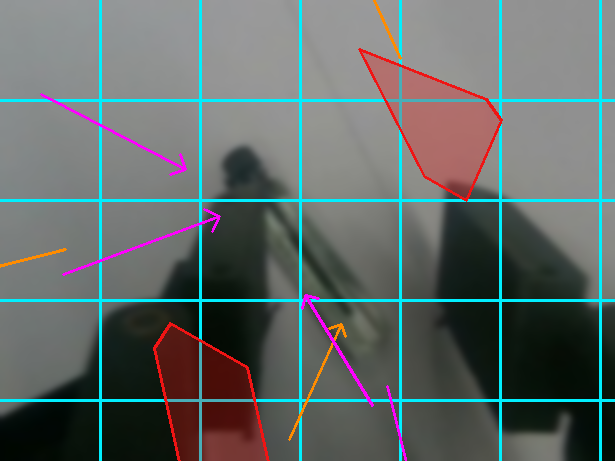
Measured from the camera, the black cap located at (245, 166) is 124 millimeters away.
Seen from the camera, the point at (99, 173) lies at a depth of 134 millimeters.
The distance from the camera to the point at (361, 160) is 129 millimeters.
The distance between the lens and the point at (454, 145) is 128 millimeters.
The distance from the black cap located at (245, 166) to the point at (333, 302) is 36 millimeters.
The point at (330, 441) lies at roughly 115 millimeters from the camera.
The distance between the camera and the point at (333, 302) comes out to 115 millimeters.
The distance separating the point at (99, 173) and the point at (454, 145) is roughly 84 millimeters.
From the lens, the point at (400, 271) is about 122 millimeters away.
